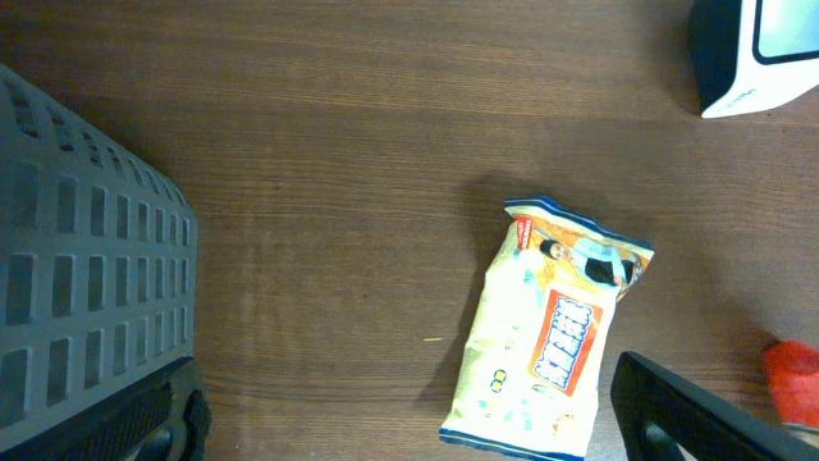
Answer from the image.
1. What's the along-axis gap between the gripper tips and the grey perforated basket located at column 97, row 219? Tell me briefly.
Something like 0.113 meters.
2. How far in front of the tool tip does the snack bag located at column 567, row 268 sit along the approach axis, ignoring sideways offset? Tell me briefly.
0.220 meters forward.
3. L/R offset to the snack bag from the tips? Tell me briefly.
Close to 0.127 meters to the right.
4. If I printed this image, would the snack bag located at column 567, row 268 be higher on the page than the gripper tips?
Yes.
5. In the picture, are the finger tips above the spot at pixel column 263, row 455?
Yes.
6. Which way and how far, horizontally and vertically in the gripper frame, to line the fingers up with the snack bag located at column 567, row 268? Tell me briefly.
You'd move 0.127 meters to the right and 0.104 meters down.
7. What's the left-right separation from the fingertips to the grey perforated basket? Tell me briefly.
From here, 0.154 meters to the left.
